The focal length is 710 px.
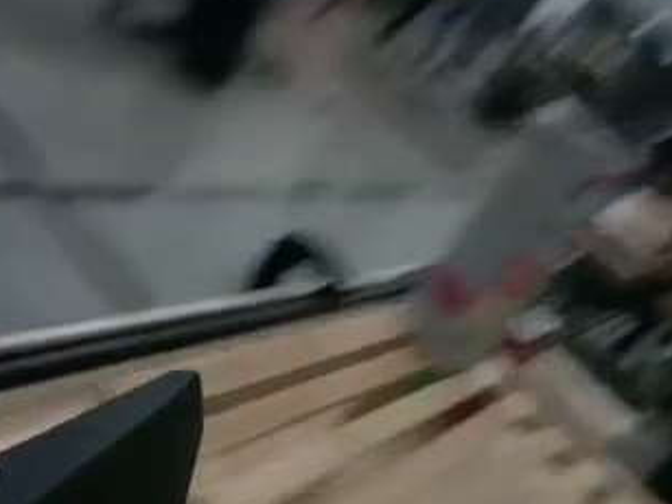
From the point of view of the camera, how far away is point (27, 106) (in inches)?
100.16

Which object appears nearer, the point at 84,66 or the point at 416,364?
the point at 416,364

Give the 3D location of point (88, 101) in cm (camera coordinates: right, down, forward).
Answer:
(-92.9, -56.6, 280.2)

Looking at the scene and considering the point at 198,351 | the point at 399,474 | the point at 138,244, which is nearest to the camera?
the point at 399,474

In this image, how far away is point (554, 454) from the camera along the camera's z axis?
0.378 m

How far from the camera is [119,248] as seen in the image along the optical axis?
2165 millimetres

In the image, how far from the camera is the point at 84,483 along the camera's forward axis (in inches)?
3.00

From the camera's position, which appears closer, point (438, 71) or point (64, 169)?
point (64, 169)

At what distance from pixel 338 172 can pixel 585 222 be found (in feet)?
10.590

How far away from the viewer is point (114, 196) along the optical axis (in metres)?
2.371

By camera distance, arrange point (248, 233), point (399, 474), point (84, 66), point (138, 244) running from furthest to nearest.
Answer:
point (84, 66) → point (248, 233) → point (138, 244) → point (399, 474)

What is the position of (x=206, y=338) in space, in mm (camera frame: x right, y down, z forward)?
(-103, 71, 586)

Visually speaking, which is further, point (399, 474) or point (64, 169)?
point (64, 169)

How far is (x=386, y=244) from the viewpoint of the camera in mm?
3158

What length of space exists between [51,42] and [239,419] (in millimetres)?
3109

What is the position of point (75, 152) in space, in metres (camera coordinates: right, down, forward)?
(-0.861, -0.330, 2.463)

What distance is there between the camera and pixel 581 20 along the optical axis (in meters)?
5.113

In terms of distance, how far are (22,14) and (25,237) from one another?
1.558 meters

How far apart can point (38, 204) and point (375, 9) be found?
4031 millimetres

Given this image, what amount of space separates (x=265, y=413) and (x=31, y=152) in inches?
89.23

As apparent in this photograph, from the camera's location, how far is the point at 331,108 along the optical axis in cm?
427.1

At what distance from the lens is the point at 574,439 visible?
15.90 inches

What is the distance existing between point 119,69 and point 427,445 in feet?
10.354
